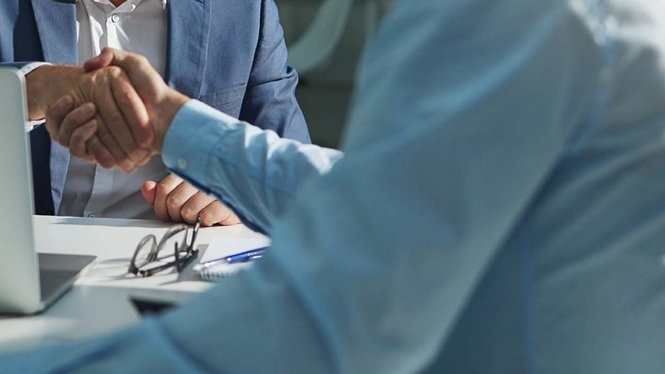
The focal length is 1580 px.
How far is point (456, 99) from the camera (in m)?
1.67
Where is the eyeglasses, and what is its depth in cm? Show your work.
Position in the image: (161, 255)
Endpoints: (129, 270), (199, 230)
Apparent size = √((199 − 129)² + (270 − 230)²) = 81 px
Physical size ≈ 12.9 cm
Distance from the camera = focal length × physical size ÷ apparent size = 1580 × 12.9 ÷ 81 = 251.6 cm
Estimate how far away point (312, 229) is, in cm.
168.9
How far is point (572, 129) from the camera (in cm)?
170.3
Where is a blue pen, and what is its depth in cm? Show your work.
Position in the image: (234, 259)
Endpoints: (192, 268), (268, 248)
Apparent size = √((268 − 192)² + (268 − 248)²) = 79 px
Physical size ≈ 12.1 cm
Distance from the camera = focal length × physical size ÷ apparent size = 1580 × 12.1 ÷ 79 = 242.0 cm
